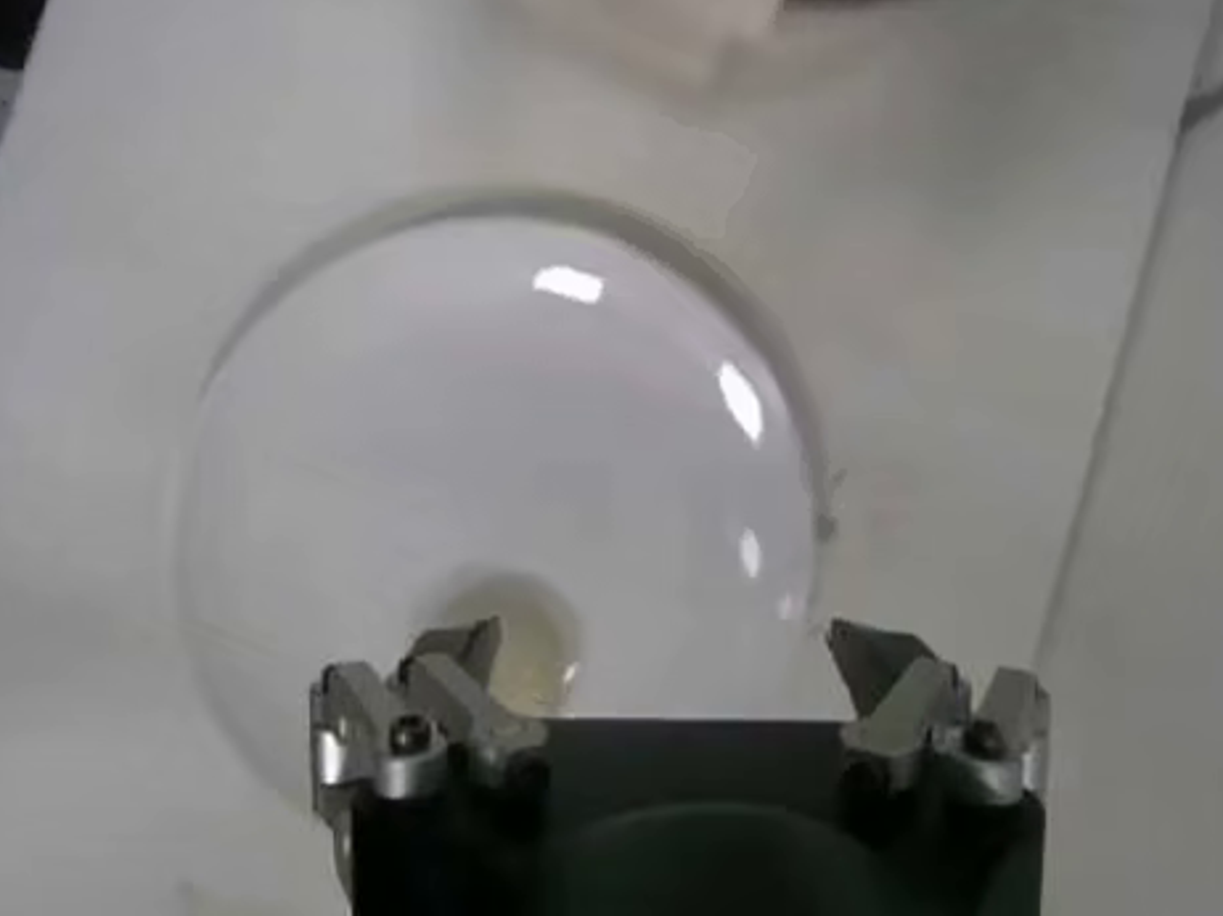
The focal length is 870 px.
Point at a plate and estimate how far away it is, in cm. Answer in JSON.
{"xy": [509, 416], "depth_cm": 42.6}
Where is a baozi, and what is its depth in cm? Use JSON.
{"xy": [522, 636], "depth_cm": 42.9}
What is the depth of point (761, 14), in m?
0.445
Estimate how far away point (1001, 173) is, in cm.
47.2
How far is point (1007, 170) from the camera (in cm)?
47.3
